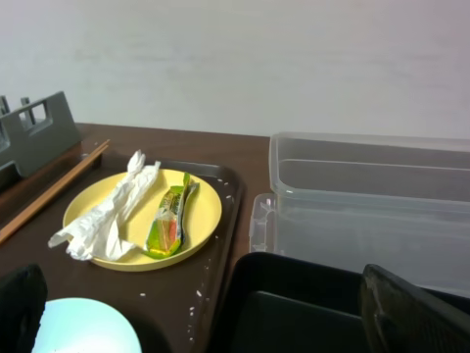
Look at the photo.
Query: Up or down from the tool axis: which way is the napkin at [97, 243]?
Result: down
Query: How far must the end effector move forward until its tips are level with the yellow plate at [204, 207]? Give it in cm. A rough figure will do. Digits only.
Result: 27
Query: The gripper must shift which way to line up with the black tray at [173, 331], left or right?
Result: left
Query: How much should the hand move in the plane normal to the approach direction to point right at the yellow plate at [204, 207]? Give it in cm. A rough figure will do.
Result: 1 right, then 13 down
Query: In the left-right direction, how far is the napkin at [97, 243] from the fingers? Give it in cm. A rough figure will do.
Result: 10 left
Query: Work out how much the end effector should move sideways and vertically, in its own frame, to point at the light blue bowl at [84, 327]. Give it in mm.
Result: 85 left, then 130 down
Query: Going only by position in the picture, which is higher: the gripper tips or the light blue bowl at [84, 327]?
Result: the gripper tips
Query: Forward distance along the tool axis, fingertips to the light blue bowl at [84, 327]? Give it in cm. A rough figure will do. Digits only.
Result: 10
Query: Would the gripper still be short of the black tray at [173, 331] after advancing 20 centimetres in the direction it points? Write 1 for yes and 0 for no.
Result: 0
